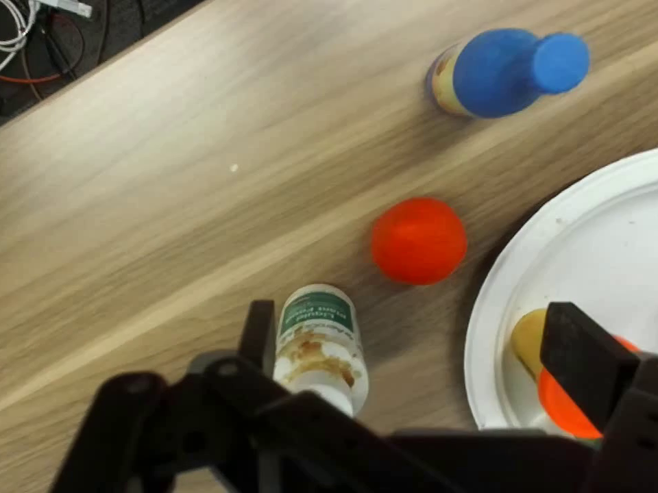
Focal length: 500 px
[request] Find the distance between the blue bottle near (496, 71) and the camera. Roughly is fine.
[reply] I'd say 17 cm.
[request] Find the distance between the orange ball near (419, 240) and the camera. Roughly is fine.
[reply] I'd say 22 cm.
[request] Find the distance between point (571, 228) and the camera. Roughly is fine.
[reply] I'd say 25 cm.
